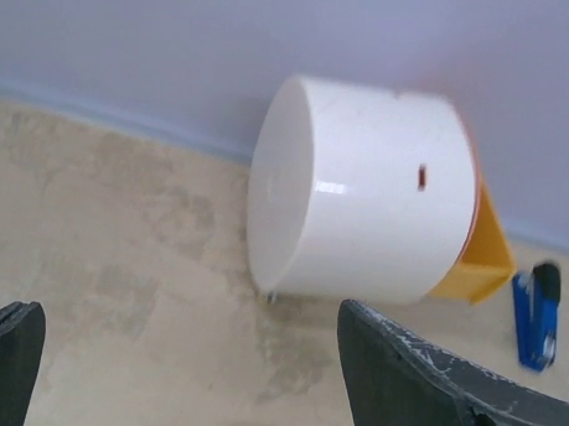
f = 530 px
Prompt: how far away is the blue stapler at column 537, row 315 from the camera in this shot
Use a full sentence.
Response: Seen from the camera, the blue stapler at column 537, row 315 lies at a depth of 75.3 centimeters.

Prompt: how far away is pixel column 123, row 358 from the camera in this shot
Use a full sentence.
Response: Seen from the camera, pixel column 123, row 358 lies at a depth of 56.2 centimeters.

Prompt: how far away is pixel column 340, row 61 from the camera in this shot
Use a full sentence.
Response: Seen from the camera, pixel column 340, row 61 lies at a depth of 67.0 centimeters.

